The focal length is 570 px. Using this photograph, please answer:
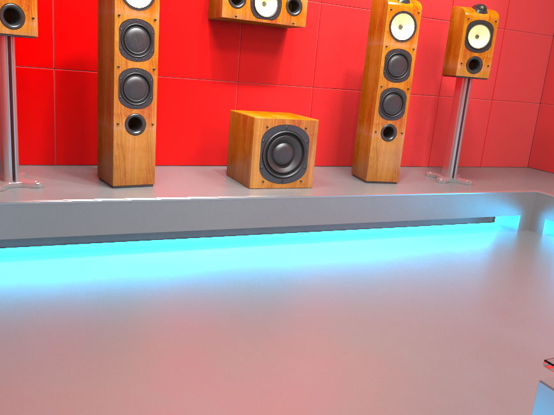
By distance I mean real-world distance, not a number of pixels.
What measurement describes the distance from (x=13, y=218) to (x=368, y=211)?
1689 millimetres

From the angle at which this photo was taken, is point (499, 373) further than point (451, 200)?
No

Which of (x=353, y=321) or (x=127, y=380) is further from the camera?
(x=353, y=321)

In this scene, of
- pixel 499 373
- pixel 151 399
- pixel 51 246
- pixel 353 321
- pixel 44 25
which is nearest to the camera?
pixel 151 399

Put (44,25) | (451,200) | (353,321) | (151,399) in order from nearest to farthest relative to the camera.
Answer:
(151,399) → (353,321) → (44,25) → (451,200)

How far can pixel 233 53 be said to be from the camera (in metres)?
3.27

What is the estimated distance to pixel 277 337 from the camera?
72.7 inches

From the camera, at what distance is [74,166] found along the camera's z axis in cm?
304

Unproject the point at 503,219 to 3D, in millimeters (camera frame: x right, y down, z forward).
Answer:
(1439, 75, 3584)

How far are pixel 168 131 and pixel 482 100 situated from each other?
233 cm

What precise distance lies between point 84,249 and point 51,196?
0.28 metres

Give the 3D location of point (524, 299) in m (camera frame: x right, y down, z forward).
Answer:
(1.04, 0.39, 2.36)

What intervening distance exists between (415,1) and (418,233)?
129 centimetres

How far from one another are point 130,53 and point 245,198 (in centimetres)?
83

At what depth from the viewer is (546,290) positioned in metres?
2.49

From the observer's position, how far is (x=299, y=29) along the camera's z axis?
3.40 metres

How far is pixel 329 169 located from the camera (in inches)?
142

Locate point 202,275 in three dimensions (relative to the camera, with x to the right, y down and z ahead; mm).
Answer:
(-308, 280, 2332)

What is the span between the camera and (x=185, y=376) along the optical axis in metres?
1.58

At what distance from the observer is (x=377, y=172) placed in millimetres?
3264

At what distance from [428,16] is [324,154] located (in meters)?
1.15

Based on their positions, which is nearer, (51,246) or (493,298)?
(493,298)

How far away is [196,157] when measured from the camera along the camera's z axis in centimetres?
333
